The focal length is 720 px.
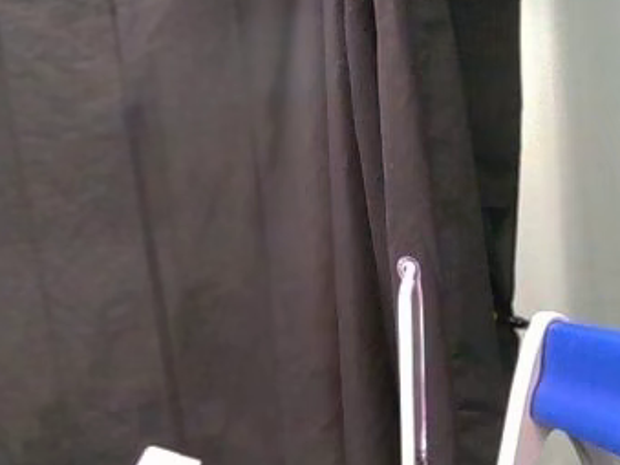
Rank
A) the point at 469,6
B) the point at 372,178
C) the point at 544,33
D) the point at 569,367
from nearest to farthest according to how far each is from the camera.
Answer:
the point at 569,367
the point at 372,178
the point at 469,6
the point at 544,33

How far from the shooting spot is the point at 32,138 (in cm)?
120.1

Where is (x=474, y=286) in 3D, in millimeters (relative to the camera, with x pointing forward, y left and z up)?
(905, -211, -69)

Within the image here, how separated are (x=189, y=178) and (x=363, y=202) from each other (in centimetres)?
32.2

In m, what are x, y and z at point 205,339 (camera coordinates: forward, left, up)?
(1.178, 0.167, -0.175)

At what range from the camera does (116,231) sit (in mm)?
1191

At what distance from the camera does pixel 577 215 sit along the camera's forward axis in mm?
1168

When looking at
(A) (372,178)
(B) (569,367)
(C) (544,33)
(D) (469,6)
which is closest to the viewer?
(B) (569,367)

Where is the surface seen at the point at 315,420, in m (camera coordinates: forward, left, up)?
(1.154, -0.010, -0.304)

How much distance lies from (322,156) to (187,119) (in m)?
0.225

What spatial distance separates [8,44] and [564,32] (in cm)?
89.8

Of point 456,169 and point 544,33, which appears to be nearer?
point 456,169

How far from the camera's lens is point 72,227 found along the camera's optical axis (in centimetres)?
119.5

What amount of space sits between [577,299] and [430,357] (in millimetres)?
445

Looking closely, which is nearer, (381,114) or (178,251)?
(381,114)

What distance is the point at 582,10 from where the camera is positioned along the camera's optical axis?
3.636 ft

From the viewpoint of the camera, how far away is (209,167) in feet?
3.888

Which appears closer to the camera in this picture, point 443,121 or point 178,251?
point 443,121

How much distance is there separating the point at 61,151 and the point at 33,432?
45.9cm

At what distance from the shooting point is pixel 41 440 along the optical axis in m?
1.190

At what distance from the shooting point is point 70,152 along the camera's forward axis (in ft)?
3.927

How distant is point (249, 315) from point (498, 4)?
63.8 cm

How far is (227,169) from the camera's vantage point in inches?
46.59
